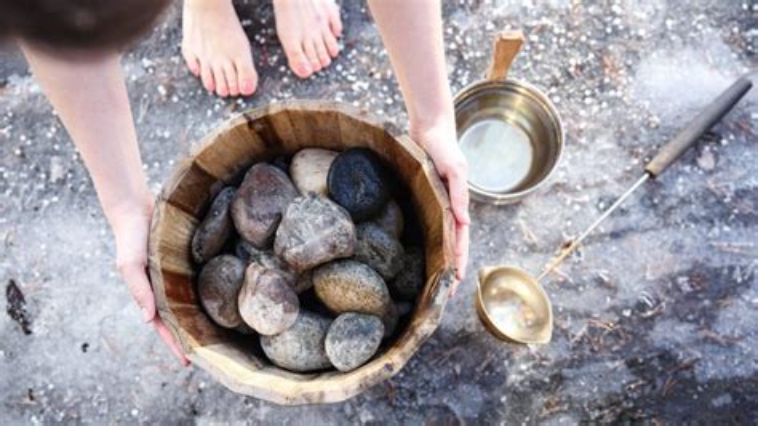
the pile of stone at [309, 260] z-depth ... 1.22 m
the speckled stone at [261, 204] z-depth ... 1.25 m
the wooden bucket at [229, 168] z-depth ... 1.29 m
the brass pot at [507, 130] z-depth ... 1.60 m
the dark black stone at [215, 228] z-depth ... 1.26 m
the spot at [739, 12] z-depth ... 1.68 m
the spot at [405, 7] range from camera ... 1.20 m
